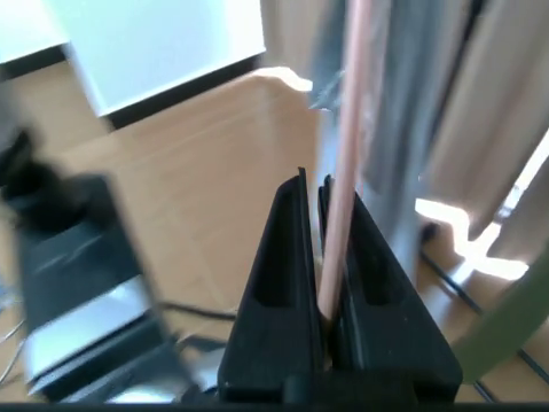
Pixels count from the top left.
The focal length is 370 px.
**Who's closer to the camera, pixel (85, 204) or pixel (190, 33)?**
Pixel (85, 204) is closest.

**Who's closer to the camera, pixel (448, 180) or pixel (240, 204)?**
Pixel (448, 180) is closest.

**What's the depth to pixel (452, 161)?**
About 1112 mm from the camera.

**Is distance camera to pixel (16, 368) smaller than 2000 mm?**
yes

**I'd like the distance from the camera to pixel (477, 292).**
Close to 1059 mm.

